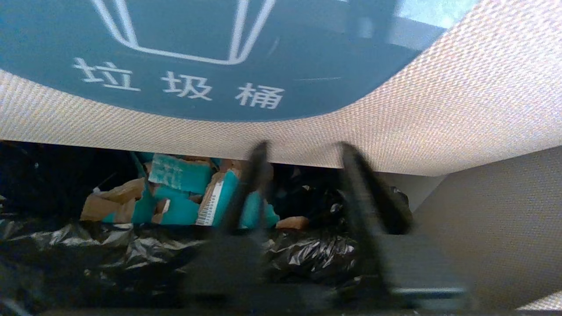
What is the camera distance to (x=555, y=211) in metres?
0.178
